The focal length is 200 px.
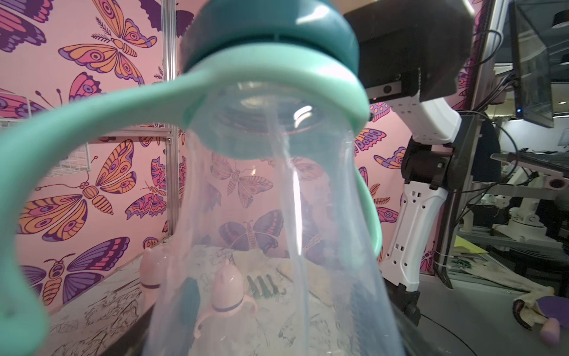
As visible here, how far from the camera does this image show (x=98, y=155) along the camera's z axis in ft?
1.901

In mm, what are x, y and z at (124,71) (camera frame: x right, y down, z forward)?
(-471, -304, 626)

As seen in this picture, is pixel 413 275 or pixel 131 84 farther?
pixel 131 84

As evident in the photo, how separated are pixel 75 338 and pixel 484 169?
42.03 inches

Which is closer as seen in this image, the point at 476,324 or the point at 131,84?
the point at 476,324

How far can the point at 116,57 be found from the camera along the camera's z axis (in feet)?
1.966

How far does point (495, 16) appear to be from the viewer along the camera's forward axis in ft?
1.735

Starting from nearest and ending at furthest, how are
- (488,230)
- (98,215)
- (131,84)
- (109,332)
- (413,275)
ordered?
(413,275) < (109,332) < (98,215) < (131,84) < (488,230)

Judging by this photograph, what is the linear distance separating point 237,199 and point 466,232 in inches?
47.42

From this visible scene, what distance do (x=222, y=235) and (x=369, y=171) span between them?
692mm

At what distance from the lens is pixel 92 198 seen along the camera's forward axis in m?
0.566

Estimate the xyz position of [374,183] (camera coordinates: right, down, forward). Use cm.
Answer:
(33.8, 2.7, 67.5)

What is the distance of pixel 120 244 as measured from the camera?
0.659m

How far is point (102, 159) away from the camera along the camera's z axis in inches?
23.27

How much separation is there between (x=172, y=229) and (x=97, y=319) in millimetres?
439

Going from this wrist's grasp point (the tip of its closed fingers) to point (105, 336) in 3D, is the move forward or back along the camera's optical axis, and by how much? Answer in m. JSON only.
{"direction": "forward", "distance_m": 0.322}

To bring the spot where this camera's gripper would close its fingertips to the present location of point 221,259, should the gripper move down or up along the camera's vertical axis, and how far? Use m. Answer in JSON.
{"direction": "up", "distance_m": 0.025}

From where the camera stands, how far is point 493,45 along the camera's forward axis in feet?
1.750

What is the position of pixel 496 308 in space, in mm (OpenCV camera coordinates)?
(607, 342, 545)

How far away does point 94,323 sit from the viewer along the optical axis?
44.4 cm

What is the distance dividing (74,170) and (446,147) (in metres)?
0.859

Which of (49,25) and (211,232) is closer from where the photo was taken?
(211,232)

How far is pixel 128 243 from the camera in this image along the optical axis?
2.251 ft

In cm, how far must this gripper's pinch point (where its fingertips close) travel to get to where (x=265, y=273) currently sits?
3.6

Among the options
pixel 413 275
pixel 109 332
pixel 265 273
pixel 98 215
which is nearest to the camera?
pixel 265 273

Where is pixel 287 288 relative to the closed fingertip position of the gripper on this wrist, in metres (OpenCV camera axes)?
(0.004, -0.016, -0.030)

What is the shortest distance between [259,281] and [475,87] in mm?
796
